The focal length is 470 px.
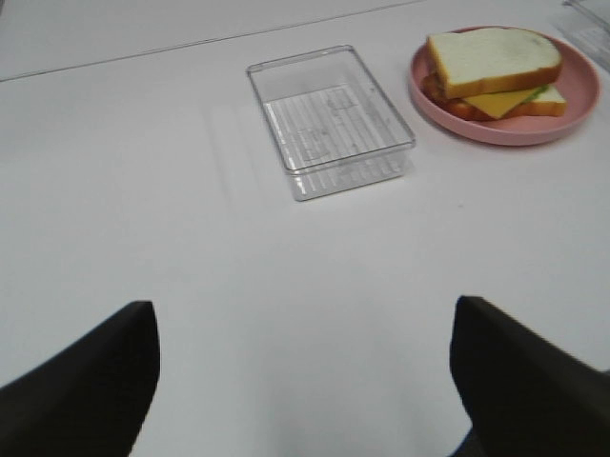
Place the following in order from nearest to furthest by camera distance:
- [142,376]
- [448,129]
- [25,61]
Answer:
[142,376] < [448,129] < [25,61]

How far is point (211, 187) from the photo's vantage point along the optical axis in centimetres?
49.8

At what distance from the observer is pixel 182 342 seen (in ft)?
1.260

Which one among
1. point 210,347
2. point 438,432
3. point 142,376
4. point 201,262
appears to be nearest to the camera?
point 142,376

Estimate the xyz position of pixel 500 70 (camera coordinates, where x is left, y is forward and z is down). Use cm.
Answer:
(-21.4, 51.4, -14.8)

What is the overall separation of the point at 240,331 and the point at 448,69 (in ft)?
1.176

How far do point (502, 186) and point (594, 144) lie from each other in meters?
0.125

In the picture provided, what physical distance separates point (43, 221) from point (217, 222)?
17.7 cm

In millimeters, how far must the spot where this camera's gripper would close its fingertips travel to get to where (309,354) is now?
264

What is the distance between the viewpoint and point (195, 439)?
1.099ft

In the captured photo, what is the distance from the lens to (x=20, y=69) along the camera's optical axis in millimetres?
665

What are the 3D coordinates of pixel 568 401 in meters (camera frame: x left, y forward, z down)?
(-0.041, 0.074, 0.030)

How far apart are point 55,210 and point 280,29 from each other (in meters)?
0.410

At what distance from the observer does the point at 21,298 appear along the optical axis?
419mm

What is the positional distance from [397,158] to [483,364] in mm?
379

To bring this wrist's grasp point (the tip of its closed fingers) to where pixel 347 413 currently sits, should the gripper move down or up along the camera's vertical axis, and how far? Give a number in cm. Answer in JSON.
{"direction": "down", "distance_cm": 11.7}

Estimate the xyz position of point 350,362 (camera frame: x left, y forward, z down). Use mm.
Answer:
(-36, 365, 120)

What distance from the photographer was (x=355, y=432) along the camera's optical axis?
13.07 inches

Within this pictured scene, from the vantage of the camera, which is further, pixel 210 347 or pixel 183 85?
pixel 183 85

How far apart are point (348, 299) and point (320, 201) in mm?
115

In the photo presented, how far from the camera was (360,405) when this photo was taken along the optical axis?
1.129ft

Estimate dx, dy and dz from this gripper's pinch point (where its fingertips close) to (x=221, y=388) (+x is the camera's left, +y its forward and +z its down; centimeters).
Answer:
(6.2, 23.7, 10.5)

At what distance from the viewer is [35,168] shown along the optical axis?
530 millimetres

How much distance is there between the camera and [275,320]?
0.392 metres

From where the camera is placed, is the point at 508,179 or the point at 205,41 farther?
the point at 205,41

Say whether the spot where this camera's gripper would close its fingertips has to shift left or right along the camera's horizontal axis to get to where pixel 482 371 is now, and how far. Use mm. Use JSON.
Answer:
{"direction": "right", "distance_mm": 39}

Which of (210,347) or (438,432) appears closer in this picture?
(438,432)
